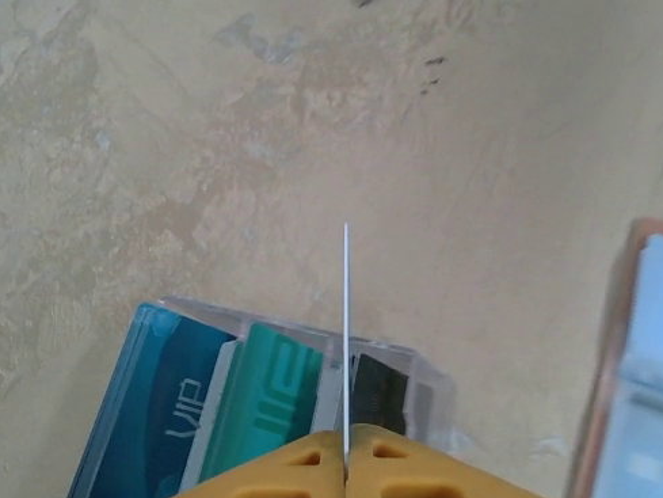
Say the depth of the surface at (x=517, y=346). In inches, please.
It's about 9.5 in away.
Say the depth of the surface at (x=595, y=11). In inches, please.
It's about 12.8 in away.
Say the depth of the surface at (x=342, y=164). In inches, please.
It's about 11.7 in away.
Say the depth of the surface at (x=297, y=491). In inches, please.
It's about 2.8 in away.
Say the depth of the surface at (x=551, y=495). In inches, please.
It's about 8.4 in away.
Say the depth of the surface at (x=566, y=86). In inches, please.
It's about 11.9 in away.
